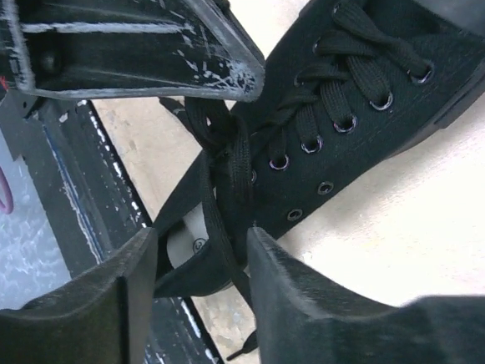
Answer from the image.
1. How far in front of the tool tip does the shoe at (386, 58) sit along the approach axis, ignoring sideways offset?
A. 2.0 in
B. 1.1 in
A.
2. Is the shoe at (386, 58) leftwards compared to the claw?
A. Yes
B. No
B.
